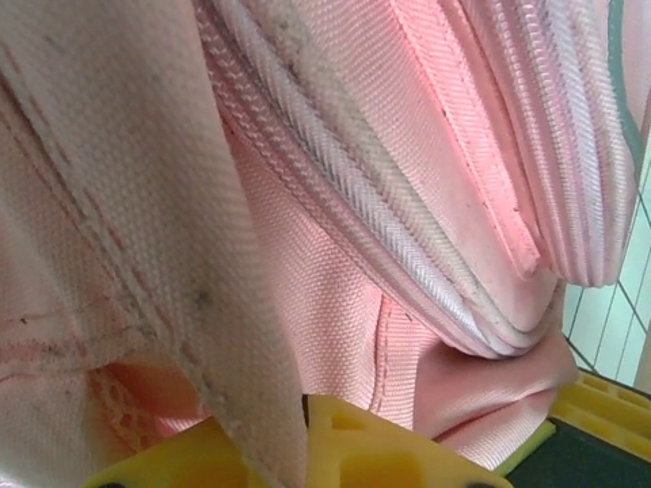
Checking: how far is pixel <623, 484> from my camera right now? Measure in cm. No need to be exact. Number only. 14
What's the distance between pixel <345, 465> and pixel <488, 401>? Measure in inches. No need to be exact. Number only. 4
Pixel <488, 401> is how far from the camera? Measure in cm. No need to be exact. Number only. 16
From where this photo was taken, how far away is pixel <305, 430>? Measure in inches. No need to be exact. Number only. 3
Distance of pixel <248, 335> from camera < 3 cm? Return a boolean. false
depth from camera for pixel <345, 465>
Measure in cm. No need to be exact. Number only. 7
